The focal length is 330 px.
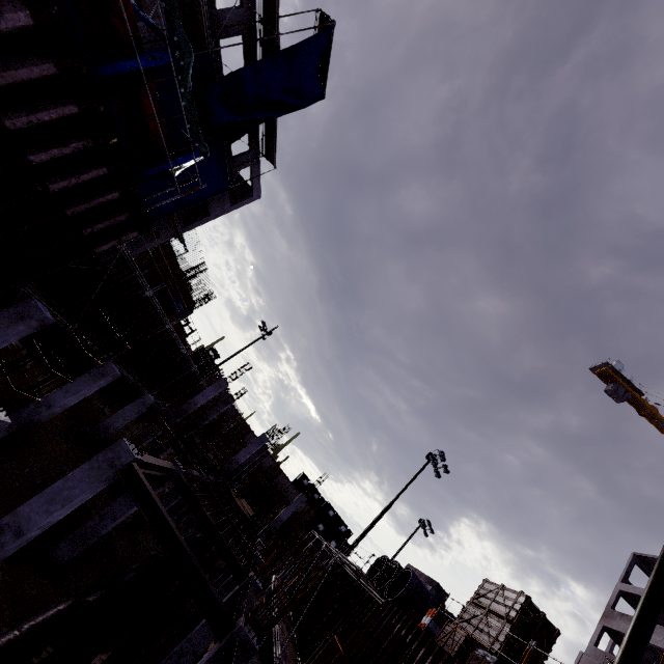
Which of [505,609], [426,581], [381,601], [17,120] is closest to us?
[17,120]

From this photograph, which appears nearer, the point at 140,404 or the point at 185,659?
the point at 185,659

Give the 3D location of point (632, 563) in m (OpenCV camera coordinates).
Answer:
(31.83, 24.58, 35.19)

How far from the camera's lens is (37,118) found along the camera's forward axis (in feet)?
14.6

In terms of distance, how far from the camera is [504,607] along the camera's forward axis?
32.4 feet

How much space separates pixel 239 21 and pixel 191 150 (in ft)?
51.9

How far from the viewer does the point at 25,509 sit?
7.32 meters

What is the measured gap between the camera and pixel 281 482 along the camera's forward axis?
50938 mm

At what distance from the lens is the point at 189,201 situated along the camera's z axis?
2131cm

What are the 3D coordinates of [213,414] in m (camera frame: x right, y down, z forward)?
(-9.96, 6.91, 27.83)

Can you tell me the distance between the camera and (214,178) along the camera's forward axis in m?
21.3

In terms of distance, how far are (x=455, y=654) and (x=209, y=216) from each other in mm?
27778

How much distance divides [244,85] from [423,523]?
152ft

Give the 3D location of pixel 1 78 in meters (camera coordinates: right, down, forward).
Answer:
(-3.94, -3.03, 3.96)

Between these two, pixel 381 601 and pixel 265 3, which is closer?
pixel 381 601

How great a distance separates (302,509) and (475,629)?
44568mm

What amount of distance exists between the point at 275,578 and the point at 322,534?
2953 cm

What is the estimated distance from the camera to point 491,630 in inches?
378

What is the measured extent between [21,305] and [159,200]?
12794mm

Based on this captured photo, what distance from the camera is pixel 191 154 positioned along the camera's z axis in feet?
23.4

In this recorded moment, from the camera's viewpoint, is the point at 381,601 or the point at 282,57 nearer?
the point at 381,601

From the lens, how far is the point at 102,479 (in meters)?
7.80

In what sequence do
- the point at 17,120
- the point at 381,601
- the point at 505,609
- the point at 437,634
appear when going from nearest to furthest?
the point at 17,120 < the point at 505,609 < the point at 437,634 < the point at 381,601
